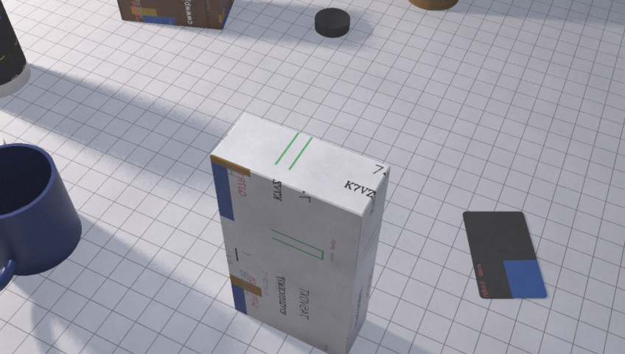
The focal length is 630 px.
Between the box at pixel x=299, y=230 and the card at pixel x=503, y=255, the greater distance from the camera belongs to the card.
Straight-line distance, the card at pixel x=503, y=255 to the box at pixel x=299, y=230: 233 millimeters.
From the viewpoint of this photo, the cap at pixel x=332, y=22 is 708 millimeters away.
In the real scene, the cap at pixel x=332, y=22 and pixel x=300, y=127 are separated by 159 millimeters, point to point.
The depth offset of pixel x=269, y=309 relative to pixel x=304, y=170 is 113 millimeters.
Pixel x=300, y=127 is at a depth of 617 millimeters.
